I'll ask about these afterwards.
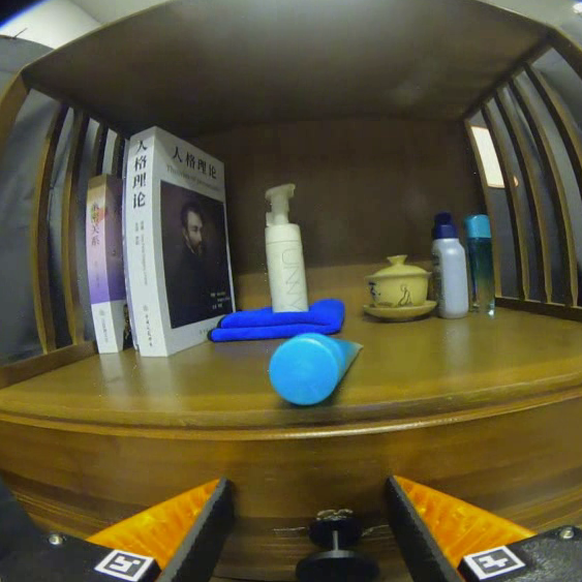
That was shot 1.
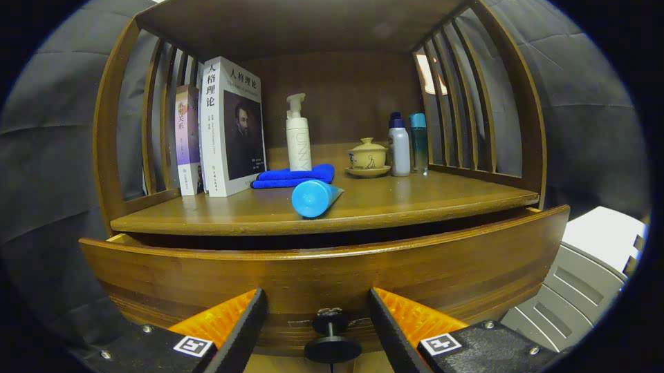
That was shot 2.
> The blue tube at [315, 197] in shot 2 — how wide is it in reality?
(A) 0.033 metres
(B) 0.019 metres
A
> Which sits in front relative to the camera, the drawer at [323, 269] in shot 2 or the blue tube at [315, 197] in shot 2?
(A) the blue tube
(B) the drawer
B
